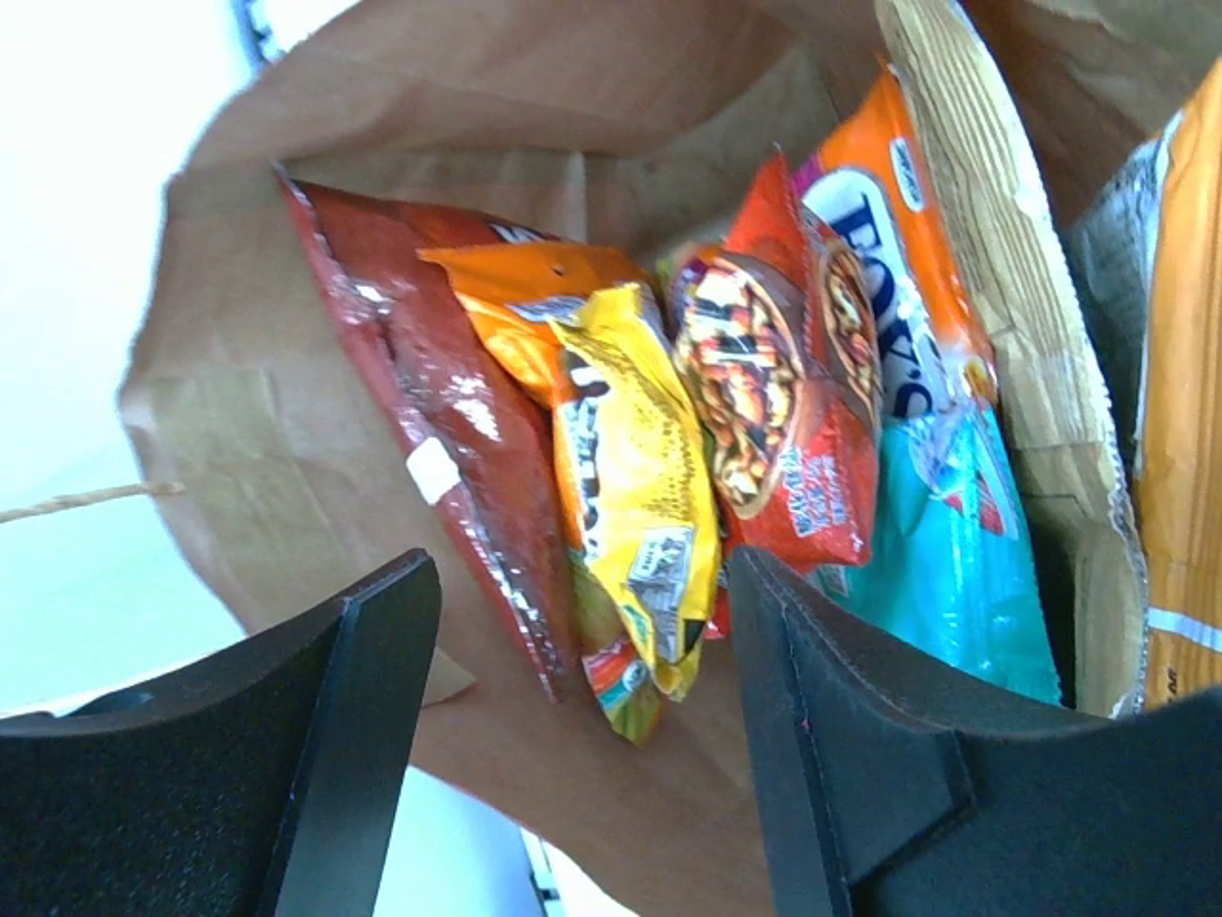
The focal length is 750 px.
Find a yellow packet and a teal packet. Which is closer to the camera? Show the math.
Yellow packet: at (631, 447), depth ~ 20.5 cm
Teal packet: at (948, 577), depth ~ 17.0 cm
Depths: 17.0 < 20.5
Closer to the camera: teal packet
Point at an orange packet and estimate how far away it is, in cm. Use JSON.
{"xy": [867, 186], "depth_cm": 23.6}
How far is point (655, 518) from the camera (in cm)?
20.4
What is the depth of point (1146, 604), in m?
0.12
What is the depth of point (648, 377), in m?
0.21
